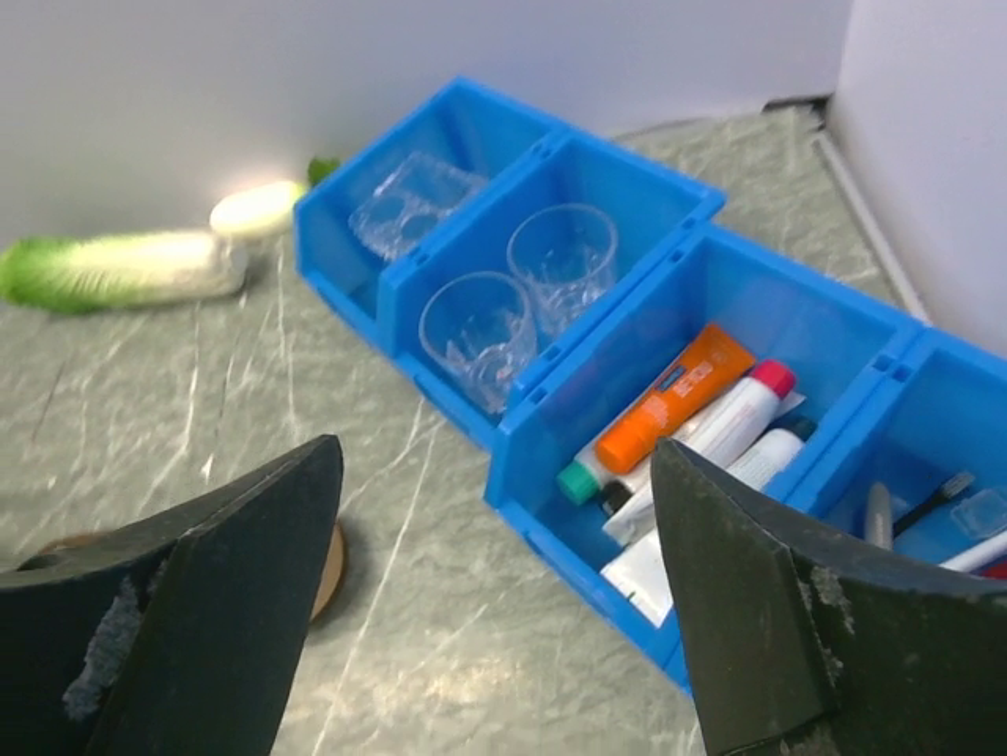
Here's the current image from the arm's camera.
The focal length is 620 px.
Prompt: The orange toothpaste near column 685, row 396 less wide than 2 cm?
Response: No

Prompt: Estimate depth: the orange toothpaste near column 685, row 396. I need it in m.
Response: Looks like 0.436 m.

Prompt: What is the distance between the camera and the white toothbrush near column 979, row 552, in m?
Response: Estimated at 0.363 m.

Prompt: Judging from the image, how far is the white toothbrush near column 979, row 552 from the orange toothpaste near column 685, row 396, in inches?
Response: roughly 7.6 in

